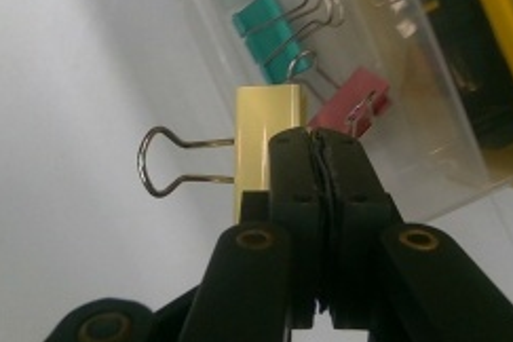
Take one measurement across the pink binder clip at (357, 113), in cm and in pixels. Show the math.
Real size ≈ 2.4 cm
Edge pixels: (336, 93), (370, 125)
Size in the image = √((370 - 336)² + (125 - 93)²) = 47 px
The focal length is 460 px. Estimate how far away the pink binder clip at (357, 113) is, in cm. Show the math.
Depth = focal length · real size / size in the image = 460 · 2.4 / 47 = 23.5 cm
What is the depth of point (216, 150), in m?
0.268
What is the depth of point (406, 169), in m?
0.274
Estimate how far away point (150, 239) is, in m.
0.271
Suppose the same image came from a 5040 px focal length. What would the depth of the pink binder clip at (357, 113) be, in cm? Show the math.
Depth = focal length · real size / size in the image = 5040 · 2.4 / 47 = 257.4 cm
